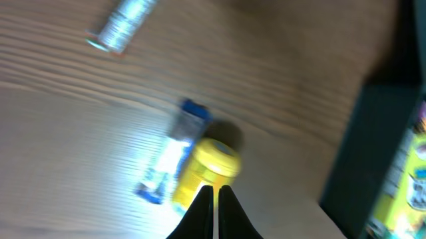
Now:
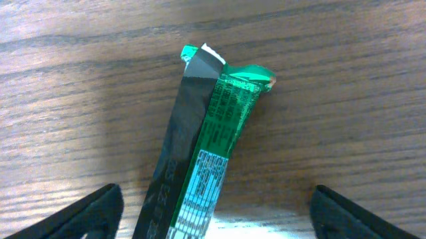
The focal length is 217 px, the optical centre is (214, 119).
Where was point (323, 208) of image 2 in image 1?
on the gripper
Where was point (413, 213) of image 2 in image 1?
[223, 39]
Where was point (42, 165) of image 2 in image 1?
out of view
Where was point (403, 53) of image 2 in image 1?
out of view
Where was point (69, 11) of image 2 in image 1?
out of view
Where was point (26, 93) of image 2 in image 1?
out of view
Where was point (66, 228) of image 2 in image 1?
on the gripper
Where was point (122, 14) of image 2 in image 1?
out of view
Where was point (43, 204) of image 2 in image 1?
out of view
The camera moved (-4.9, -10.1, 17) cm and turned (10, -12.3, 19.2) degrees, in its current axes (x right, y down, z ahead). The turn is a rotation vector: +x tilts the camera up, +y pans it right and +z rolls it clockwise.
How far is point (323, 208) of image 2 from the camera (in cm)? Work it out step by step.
Match in image 1: it moves with the camera, so can't triangulate
Estimated depth ≈ 8.4 cm
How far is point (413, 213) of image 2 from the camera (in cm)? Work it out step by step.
Match in image 1: (223, 39)
Lens distortion: small
Corrected for the turn = (223, 39) rotated by (-10, 12.3, -19.2) degrees = (248, 72)
Disparity in x = 248 - 413 = -165 px
Pixels from centre = 248 - 214 = 34 px
Depth = (focal length × move right - pixels from centre × move ahead) / disparity = (217 × (-4.9) - 34 × 17) / (-165) = (-1063.3 - 578) / (-165) = -1641.3 / (-165) = 9.9 cm
